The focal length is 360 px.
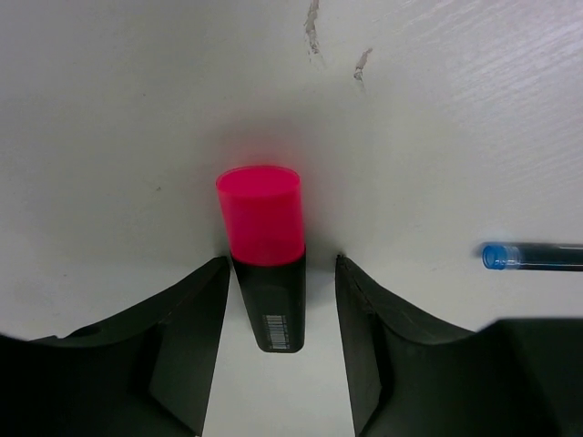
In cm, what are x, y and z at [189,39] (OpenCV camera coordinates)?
(-2.6, -4.5, 8.8)

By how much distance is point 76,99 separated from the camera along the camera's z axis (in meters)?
0.099

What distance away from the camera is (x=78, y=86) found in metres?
0.096

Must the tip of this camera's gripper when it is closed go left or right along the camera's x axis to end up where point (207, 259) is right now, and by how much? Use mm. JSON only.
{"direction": "left", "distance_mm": 28}

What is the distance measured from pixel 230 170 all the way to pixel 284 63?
38mm

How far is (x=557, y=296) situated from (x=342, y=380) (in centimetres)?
12.5

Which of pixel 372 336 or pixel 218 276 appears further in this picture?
pixel 218 276

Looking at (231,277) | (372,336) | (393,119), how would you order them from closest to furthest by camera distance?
1. (372,336)
2. (393,119)
3. (231,277)

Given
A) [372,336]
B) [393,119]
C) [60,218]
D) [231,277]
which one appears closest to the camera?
[372,336]

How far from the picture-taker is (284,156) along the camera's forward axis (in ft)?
0.365

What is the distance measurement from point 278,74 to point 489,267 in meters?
0.110

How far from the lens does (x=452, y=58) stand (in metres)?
0.091

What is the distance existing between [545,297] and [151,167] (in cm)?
17.4

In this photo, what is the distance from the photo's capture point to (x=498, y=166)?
113mm

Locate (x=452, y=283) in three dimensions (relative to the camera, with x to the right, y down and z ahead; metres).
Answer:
(0.068, 0.028, 0.154)

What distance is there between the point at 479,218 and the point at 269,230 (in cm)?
7.6

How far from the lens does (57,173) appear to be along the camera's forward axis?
11.6cm

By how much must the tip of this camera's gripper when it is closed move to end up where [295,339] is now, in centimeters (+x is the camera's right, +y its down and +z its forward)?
(0.7, 3.6, 1.2)

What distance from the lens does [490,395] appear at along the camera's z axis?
3.7cm

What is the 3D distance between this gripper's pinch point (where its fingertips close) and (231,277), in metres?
0.021

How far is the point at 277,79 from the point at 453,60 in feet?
0.150

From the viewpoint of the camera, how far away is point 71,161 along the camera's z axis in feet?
0.370

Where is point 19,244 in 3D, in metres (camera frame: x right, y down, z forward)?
(-0.108, 0.010, 0.139)

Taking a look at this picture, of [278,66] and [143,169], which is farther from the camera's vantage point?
[143,169]

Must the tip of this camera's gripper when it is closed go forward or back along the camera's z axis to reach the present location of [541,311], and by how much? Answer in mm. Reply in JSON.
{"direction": "forward", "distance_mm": 19}

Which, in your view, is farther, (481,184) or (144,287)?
(144,287)

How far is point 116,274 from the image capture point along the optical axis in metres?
0.151
